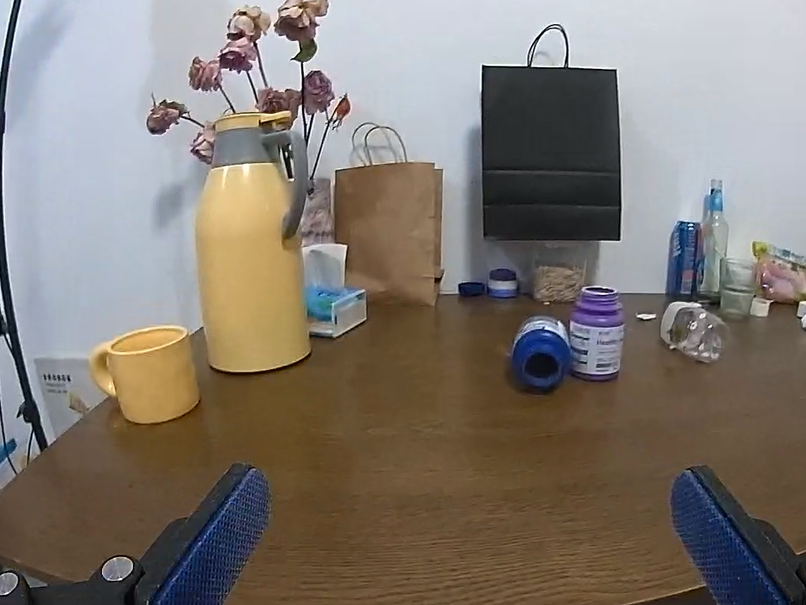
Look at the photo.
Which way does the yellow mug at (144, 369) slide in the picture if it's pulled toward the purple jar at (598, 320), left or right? right
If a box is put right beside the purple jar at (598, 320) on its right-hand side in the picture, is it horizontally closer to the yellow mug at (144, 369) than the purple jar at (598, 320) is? no
